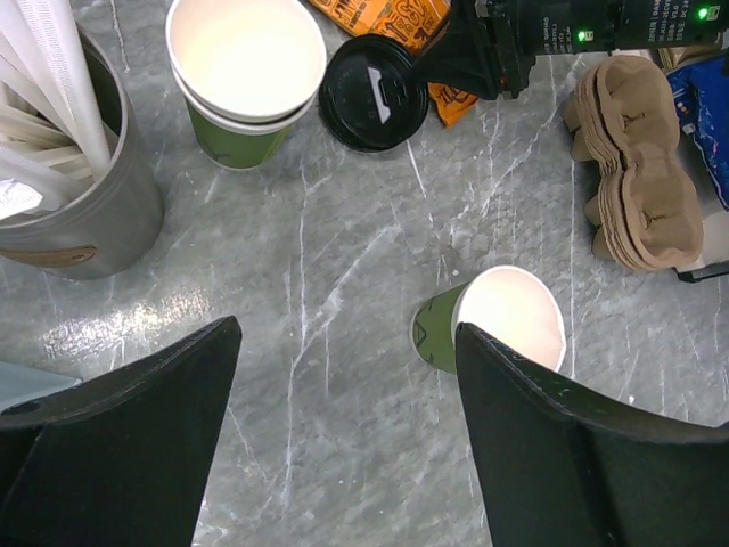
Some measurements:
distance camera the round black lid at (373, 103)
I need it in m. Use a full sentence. The camera is separated from the round black lid at (373, 103) by 0.385 m.
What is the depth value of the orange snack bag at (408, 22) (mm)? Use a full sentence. The orange snack bag at (408, 22) lies at roughly 393 mm from the camera.
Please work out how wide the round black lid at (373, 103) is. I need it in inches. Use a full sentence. Edge to edge, the round black lid at (373, 103) spans 3.6 in.
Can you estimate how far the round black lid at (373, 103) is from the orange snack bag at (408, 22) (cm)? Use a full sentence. Going straight from the orange snack bag at (408, 22) to the round black lid at (373, 103) covers 8.2 cm.
